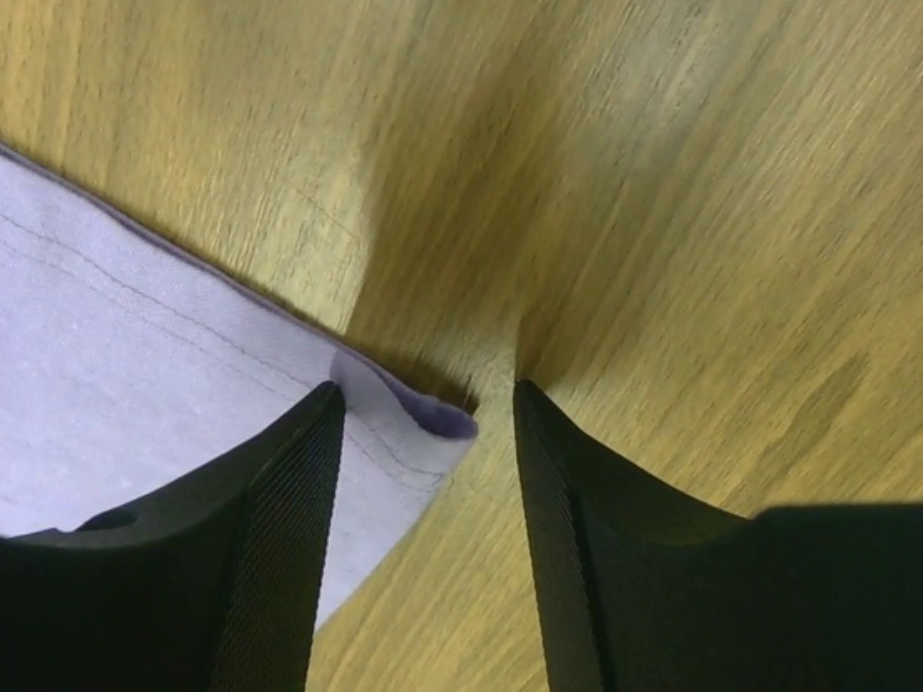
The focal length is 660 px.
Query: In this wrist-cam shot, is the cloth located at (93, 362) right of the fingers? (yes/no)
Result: no
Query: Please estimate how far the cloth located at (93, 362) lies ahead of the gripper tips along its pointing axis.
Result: Around 0.4 inches forward.
